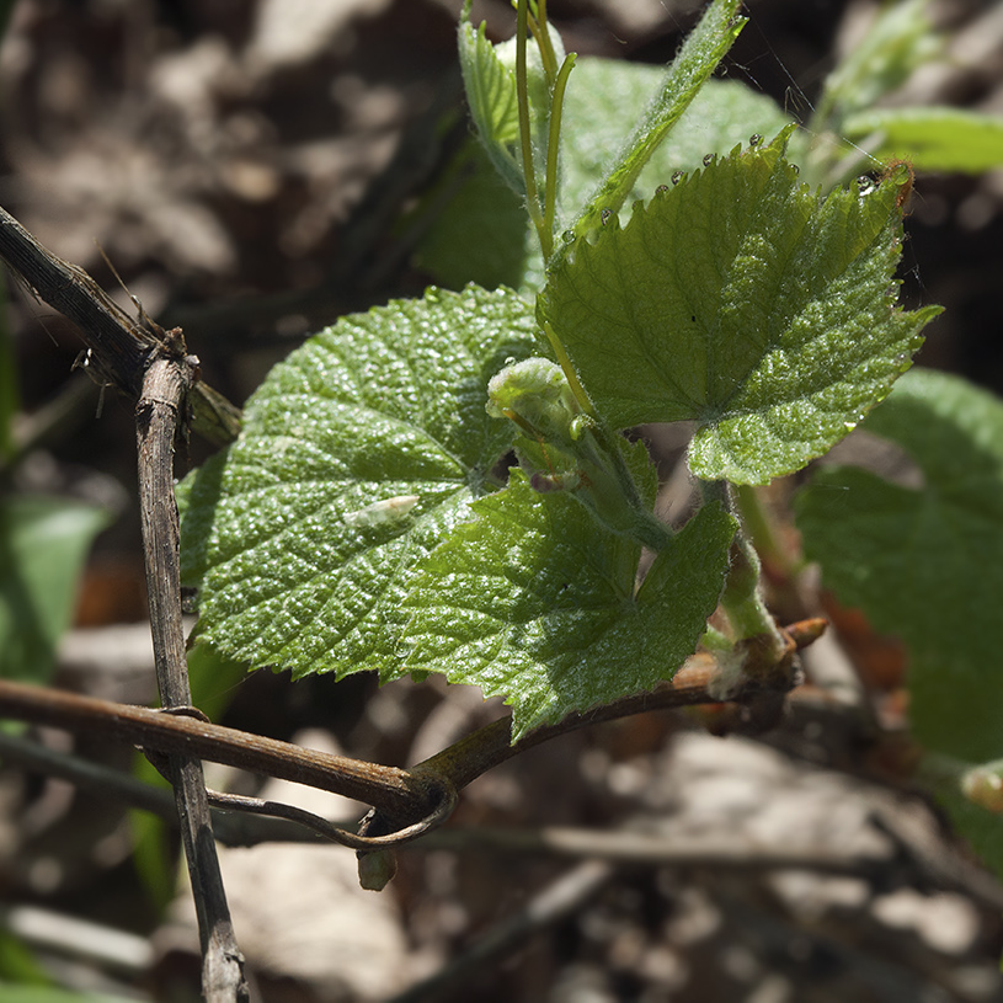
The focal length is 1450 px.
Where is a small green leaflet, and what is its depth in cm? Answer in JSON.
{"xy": [348, 480], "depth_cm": 14.1}
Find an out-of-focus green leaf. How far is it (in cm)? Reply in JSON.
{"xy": [965, 565], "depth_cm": 20.4}
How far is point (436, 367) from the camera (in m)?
0.14
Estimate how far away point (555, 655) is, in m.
0.13
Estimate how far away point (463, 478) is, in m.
0.14
